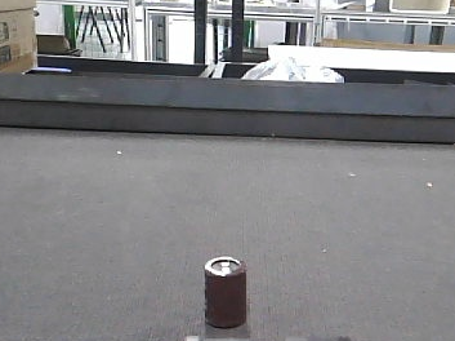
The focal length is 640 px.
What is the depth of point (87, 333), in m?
0.425
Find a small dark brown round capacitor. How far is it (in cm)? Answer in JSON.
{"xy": [227, 292], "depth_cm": 42.5}
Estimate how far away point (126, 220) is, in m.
0.616
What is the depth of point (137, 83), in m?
0.928
